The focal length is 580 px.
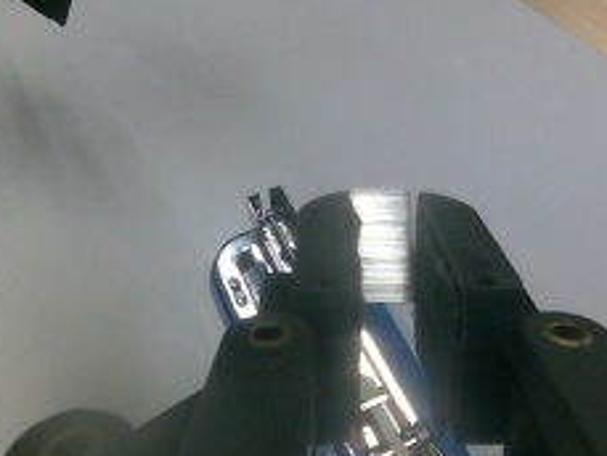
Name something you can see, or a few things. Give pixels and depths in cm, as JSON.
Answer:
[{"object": "small shiny silver strip", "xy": [380, 231], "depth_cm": 9.3}]

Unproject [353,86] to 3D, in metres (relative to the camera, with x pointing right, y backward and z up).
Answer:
(0.029, -0.326, 0.081)

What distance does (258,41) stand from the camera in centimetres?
36.1

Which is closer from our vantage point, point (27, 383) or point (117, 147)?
point (27, 383)

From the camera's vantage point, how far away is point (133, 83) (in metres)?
0.34

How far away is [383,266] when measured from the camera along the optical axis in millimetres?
91

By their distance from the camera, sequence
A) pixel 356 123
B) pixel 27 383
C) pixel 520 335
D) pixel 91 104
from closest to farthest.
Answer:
pixel 520 335 < pixel 27 383 < pixel 356 123 < pixel 91 104

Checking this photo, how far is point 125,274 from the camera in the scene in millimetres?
252

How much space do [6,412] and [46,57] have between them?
0.772 feet

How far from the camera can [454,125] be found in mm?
299

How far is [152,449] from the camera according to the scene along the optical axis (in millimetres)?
63

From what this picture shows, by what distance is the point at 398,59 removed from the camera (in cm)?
34.0

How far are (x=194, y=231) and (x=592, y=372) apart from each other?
219 millimetres

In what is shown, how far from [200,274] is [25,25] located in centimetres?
25.5

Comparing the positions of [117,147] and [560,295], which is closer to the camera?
[560,295]

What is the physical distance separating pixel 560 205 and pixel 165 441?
9.43 inches

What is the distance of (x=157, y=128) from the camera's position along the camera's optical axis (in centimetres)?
31.2

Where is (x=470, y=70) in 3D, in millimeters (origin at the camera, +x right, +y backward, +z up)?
(98, -329, 92)
